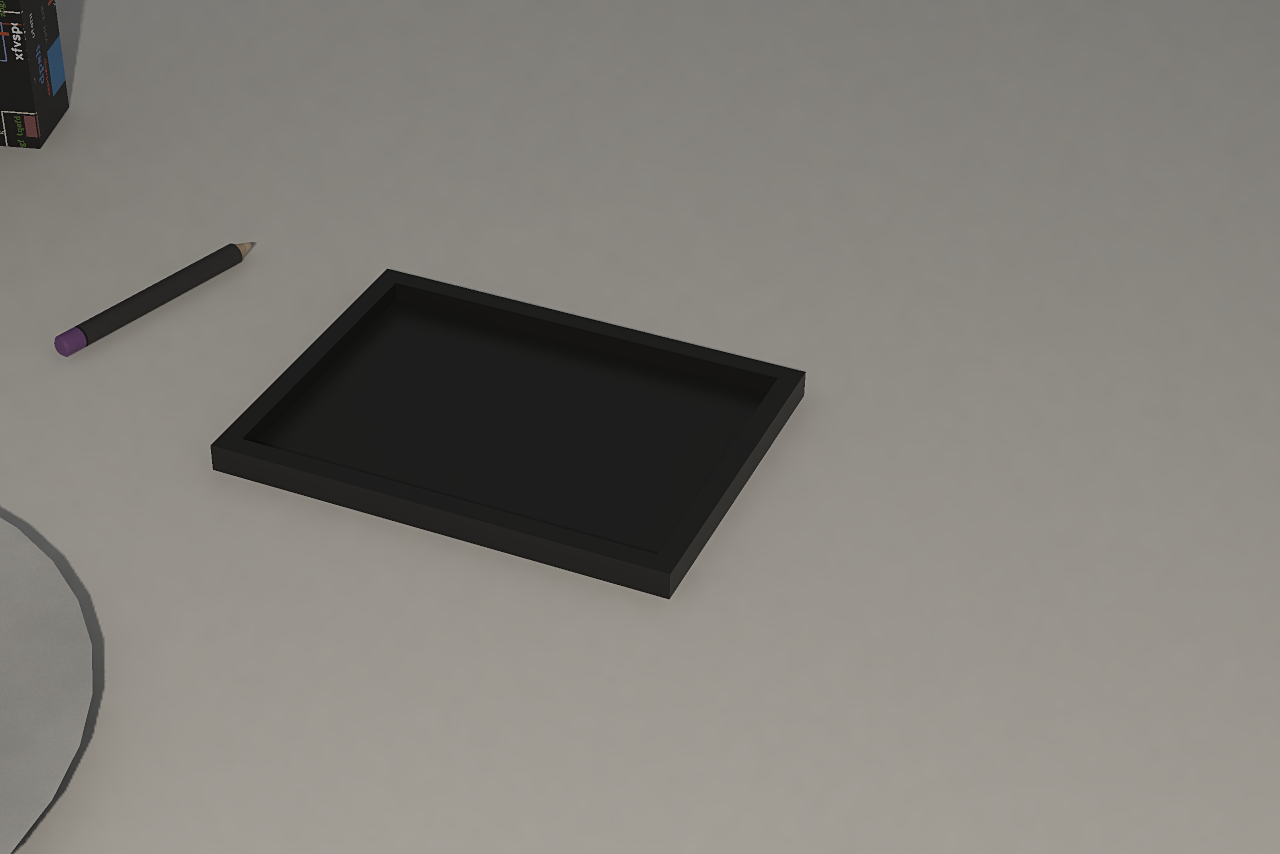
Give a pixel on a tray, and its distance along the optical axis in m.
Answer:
(517, 429), 0.813 m

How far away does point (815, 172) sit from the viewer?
3.191 ft

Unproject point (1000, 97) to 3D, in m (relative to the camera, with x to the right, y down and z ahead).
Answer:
(0.157, -0.144, 1.031)

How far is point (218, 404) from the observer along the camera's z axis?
0.83m

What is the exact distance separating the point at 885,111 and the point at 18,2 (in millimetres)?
363

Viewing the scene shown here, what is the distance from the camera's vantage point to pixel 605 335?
0.85m

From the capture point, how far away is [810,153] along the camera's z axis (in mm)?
986

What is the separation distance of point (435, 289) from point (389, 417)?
7.4cm

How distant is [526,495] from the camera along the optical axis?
782 mm

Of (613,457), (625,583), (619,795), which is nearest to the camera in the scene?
(619,795)

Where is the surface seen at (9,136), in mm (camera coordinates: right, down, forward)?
(-260, -120, 973)

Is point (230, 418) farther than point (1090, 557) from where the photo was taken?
Yes

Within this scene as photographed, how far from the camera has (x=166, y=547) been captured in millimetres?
761

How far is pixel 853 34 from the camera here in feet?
3.54

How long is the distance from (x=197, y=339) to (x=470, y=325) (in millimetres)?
99

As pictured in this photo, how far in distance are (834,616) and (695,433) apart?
4.04 inches

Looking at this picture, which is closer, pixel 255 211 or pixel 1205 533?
pixel 1205 533

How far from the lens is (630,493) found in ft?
2.57
